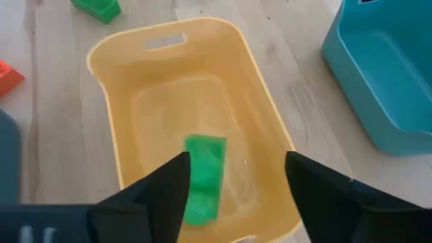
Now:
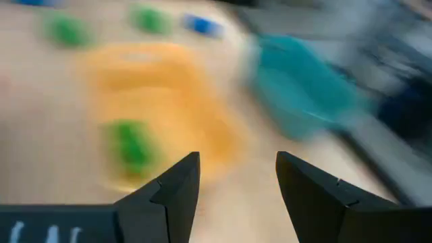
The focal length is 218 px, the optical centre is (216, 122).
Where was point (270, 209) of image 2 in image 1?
out of view
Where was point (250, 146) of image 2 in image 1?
hidden
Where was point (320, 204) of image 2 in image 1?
on the gripper
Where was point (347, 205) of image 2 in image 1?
on the gripper
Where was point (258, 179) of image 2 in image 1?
hidden
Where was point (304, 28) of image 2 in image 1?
out of view
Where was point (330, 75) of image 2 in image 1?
out of view
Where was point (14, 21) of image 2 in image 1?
out of view
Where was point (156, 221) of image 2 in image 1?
on the gripper
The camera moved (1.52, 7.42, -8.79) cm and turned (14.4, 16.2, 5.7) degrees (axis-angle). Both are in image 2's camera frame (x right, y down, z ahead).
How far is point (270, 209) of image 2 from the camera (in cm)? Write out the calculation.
Same point in image 1: out of view, so can't triangulate
Depth ≈ 28.3 cm
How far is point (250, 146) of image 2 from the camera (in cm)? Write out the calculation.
Same point in image 1: hidden, so can't triangulate
Depth ≈ 33.8 cm
